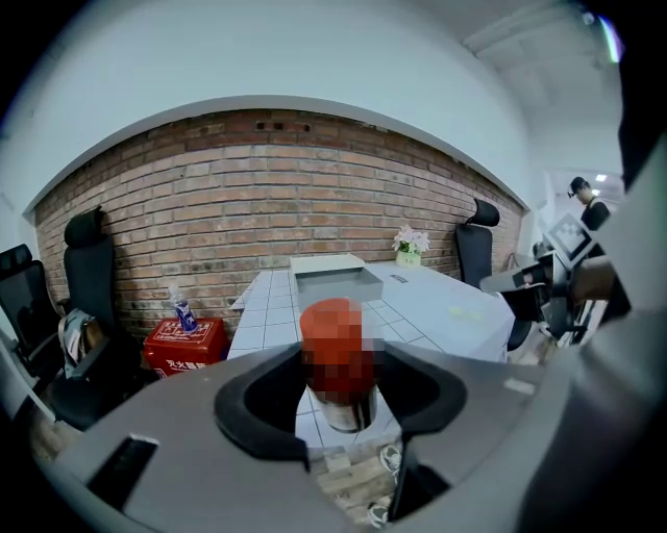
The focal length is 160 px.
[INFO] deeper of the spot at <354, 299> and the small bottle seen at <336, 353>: The spot at <354, 299>
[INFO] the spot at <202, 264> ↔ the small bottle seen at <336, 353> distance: 76.7cm
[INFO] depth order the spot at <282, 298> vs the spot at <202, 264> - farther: The spot at <202, 264>
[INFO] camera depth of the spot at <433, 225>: 88.3cm
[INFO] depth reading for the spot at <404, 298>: 45.8cm
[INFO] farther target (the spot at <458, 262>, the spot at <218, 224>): The spot at <458, 262>
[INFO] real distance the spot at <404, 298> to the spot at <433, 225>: 68.3cm
